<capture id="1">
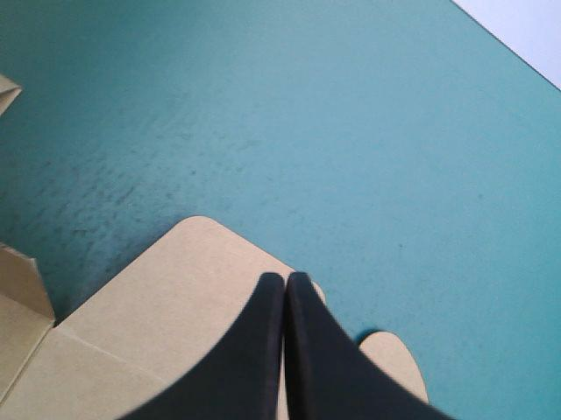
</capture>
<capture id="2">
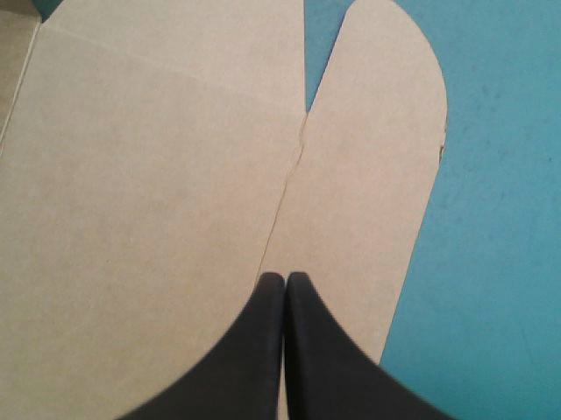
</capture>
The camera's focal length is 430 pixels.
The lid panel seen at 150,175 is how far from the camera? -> 29.8 cm, roughly.
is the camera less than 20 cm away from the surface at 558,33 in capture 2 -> No.
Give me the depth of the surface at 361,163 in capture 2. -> About 30.7 cm.
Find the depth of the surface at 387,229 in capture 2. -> Somewhere near 30.7 cm.
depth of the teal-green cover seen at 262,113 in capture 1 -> The camera is 31.5 cm from the teal-green cover seen at 262,113 in capture 1.
